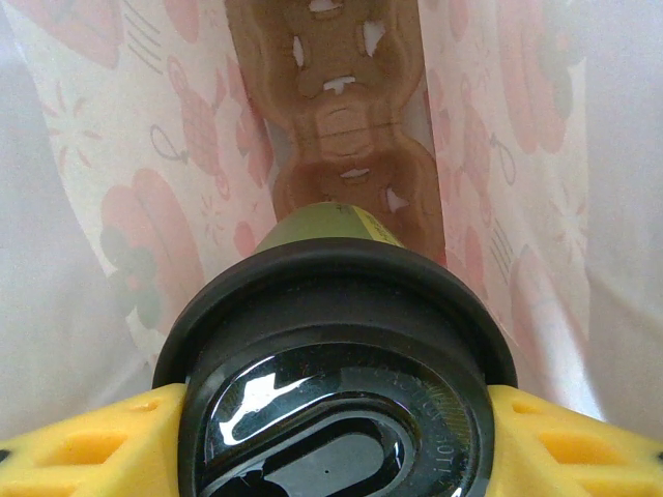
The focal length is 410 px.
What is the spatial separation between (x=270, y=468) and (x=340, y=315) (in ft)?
0.11

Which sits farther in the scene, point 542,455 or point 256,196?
point 256,196

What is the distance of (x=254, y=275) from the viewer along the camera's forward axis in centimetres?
8.4

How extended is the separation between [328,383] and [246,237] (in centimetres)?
15.3

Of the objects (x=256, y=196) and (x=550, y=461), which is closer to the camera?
(x=550, y=461)

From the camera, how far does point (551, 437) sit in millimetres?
69

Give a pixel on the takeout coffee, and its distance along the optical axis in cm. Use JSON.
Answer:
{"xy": [332, 353], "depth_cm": 7.5}

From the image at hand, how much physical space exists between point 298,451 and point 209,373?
23mm

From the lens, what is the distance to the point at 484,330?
0.294 ft

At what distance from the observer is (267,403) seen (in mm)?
77

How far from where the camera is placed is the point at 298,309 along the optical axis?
79 mm

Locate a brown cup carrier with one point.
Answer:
(342, 124)

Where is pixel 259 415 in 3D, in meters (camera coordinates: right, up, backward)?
(-0.014, -0.031, -0.077)

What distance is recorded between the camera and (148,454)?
70 mm

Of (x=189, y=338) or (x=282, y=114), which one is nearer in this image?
(x=189, y=338)

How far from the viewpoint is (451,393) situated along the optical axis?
77 mm

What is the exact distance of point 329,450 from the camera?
0.258ft

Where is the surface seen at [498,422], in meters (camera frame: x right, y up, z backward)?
(0.032, -0.032, -0.077)

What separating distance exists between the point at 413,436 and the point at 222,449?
37 mm
